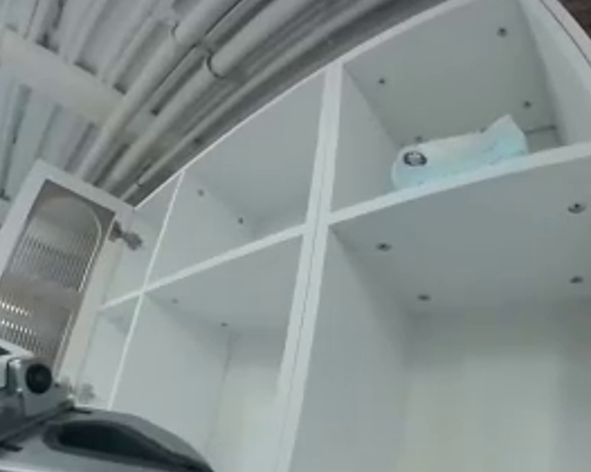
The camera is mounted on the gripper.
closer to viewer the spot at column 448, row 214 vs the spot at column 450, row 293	spot at column 448, row 214
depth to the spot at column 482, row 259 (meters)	0.361
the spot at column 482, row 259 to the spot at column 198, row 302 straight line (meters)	0.458
